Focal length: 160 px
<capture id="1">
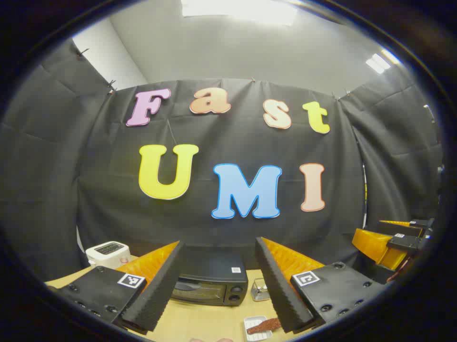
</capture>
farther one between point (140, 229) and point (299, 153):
Point (299, 153).
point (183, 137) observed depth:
78.8 cm.
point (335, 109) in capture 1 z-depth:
89.1 cm.
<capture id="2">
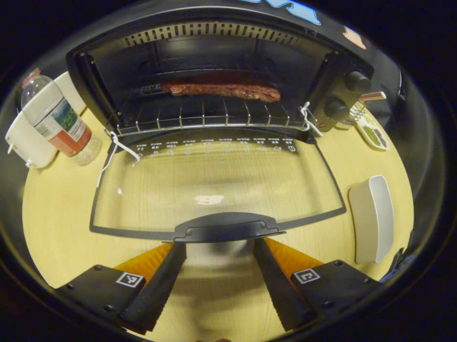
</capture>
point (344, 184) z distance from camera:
19.6 cm.
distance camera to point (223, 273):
12.7 cm.
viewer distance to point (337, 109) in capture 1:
87.2 cm.
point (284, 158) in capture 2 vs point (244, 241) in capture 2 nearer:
Point (244, 241) in capture 2.
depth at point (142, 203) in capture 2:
15.2 cm.
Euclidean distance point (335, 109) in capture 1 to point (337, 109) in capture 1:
2.3 cm.
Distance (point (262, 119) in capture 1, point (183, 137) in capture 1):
47.1 cm.
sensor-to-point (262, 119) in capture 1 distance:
83.9 cm.
